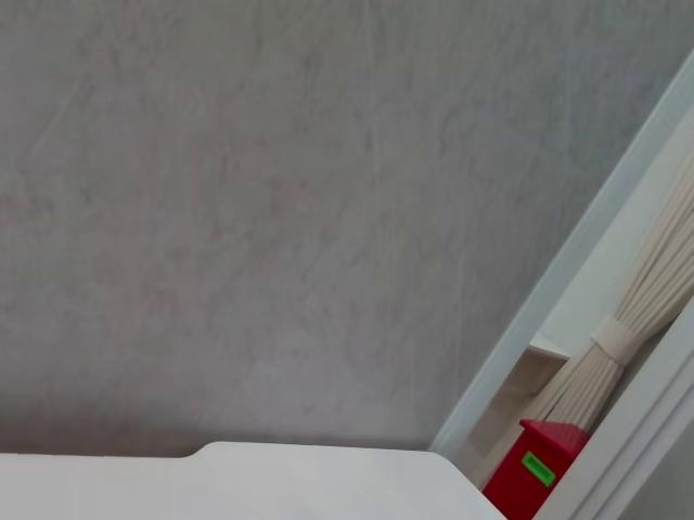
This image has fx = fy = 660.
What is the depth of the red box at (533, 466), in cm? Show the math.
Real span ≈ 14.4 cm
Edges: (510, 450), (557, 482)
Span in pixels = √((557 - 510)² + (482 - 450)²) = 57 px
Depth = focal length × real span / span in pixels = 660 × 14.4 / 57 = 166.7 cm
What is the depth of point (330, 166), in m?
0.534
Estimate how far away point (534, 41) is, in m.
0.592
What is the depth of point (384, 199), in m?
0.589
